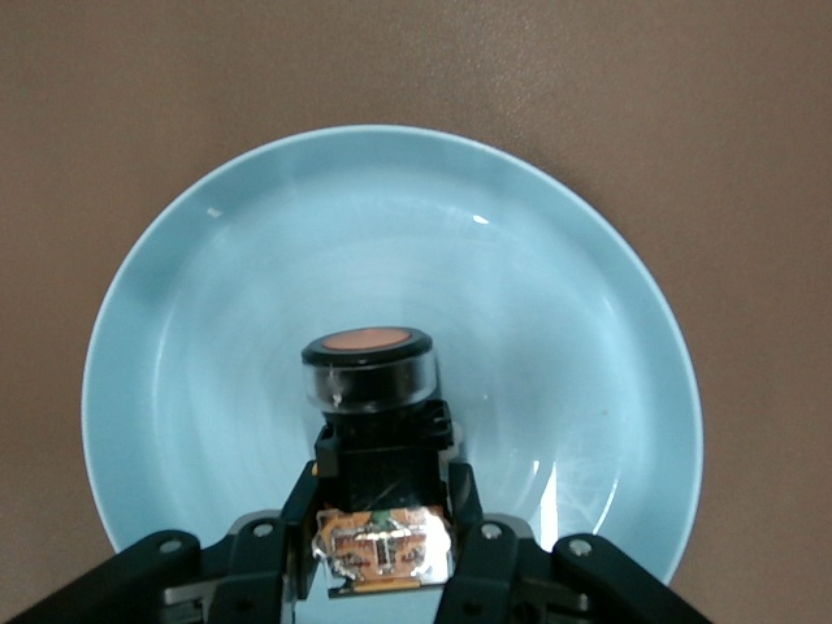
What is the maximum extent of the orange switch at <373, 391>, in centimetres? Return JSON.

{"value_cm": 7.2}

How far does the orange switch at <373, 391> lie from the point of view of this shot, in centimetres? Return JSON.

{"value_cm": 12.6}

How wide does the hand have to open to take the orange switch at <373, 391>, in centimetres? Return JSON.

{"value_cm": 3.3}

